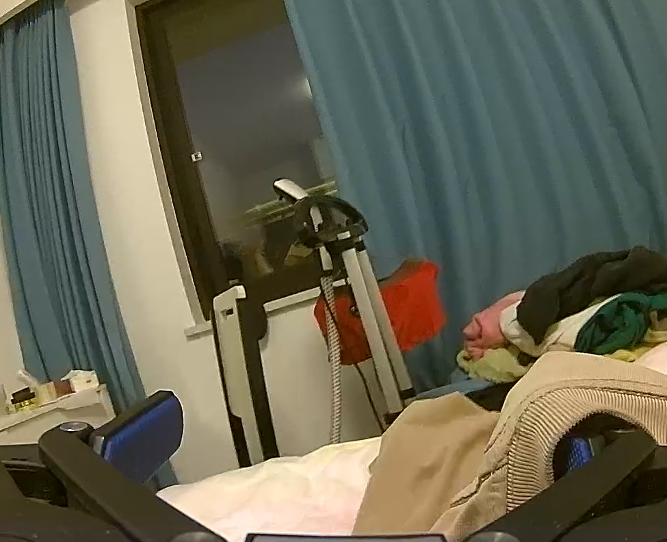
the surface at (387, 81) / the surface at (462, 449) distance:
5 feet
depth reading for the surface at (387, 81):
5 feet
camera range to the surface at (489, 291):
5 feet
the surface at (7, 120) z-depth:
6 feet
